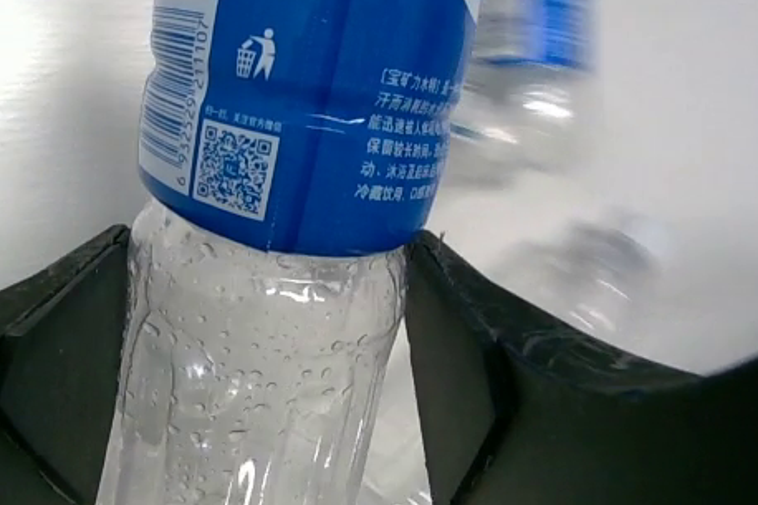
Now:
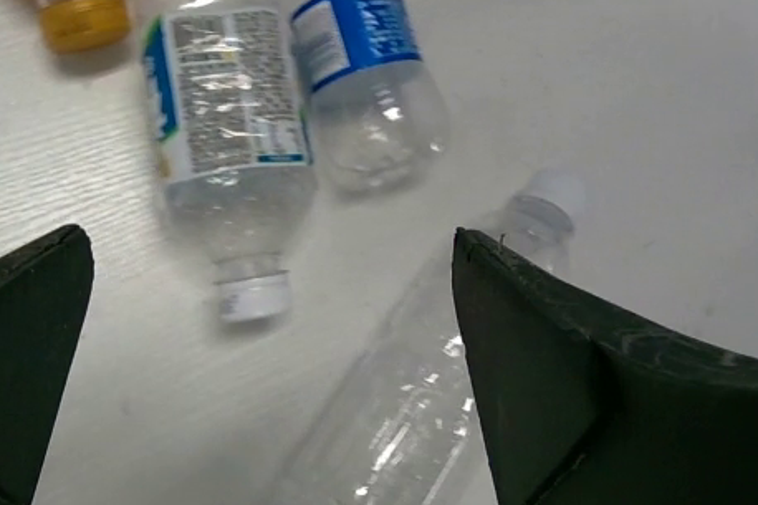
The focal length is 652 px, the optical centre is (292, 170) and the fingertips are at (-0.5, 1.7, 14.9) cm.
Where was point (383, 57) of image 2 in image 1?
[549, 56]
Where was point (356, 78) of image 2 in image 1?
[521, 70]
